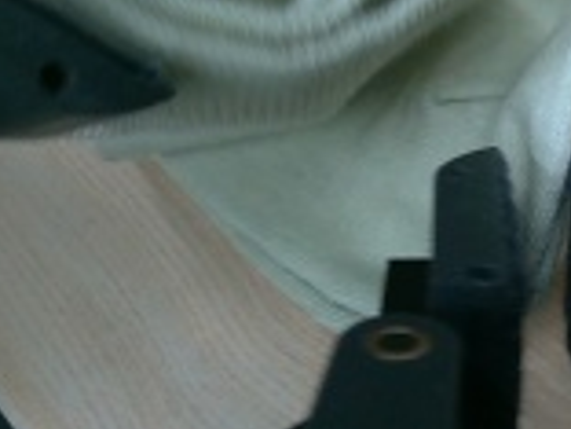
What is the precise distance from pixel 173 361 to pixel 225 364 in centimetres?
1.1

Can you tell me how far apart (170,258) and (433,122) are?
6.1cm

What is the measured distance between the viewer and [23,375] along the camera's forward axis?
16.8 cm

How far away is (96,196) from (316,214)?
0.063m

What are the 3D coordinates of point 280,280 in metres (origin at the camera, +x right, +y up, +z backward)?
(0.000, -0.011, -0.133)

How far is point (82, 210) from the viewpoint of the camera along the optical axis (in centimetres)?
17.3

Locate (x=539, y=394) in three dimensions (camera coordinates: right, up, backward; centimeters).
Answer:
(3.6, -2.6, -11.0)

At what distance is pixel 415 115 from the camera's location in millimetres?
123

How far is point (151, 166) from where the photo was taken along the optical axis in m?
0.168

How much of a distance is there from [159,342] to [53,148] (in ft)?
0.176

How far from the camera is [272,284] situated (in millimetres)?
141

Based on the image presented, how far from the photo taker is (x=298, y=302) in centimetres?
13.4

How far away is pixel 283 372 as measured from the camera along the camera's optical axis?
13.7cm

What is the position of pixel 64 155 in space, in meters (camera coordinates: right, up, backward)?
(-0.045, 0.013, -0.181)

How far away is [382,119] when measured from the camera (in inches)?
4.91

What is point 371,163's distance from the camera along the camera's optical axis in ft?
0.404

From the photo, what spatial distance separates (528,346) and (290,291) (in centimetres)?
4.1
